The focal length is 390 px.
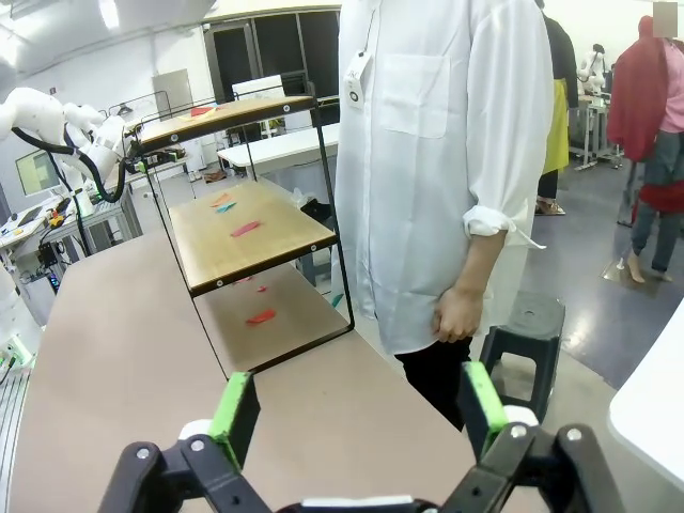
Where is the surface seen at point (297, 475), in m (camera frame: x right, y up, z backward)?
(-0.048, -0.228, -0.376)

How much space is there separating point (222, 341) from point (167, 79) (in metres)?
6.101

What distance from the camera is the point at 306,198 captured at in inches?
91.79

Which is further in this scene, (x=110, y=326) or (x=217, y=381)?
(x=110, y=326)

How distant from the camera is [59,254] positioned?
2148mm

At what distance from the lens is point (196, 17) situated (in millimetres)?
4782

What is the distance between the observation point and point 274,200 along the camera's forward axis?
0.681 m

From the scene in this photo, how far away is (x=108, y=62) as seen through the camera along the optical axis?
4.516 metres

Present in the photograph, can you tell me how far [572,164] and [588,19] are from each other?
2.069 m

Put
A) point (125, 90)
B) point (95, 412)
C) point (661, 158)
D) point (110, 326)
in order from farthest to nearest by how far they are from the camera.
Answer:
point (125, 90)
point (661, 158)
point (110, 326)
point (95, 412)

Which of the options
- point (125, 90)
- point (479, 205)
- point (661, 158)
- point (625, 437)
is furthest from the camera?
point (125, 90)

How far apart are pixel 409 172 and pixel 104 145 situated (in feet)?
2.715

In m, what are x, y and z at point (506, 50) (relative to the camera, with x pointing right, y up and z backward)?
(0.238, 0.313, -0.461)

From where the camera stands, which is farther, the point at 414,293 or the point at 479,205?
the point at 414,293

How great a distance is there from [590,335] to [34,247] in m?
3.322

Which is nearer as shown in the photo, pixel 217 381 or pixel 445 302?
pixel 217 381

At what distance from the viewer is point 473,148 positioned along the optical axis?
1.876 feet

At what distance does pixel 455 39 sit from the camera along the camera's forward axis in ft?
1.616

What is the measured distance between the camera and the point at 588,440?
0.081m

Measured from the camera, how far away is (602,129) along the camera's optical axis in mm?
3496

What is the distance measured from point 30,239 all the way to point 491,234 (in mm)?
2762

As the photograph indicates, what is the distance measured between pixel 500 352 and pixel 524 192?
800 millimetres

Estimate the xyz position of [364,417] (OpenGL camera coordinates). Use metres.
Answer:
(0.028, -0.181, -0.436)
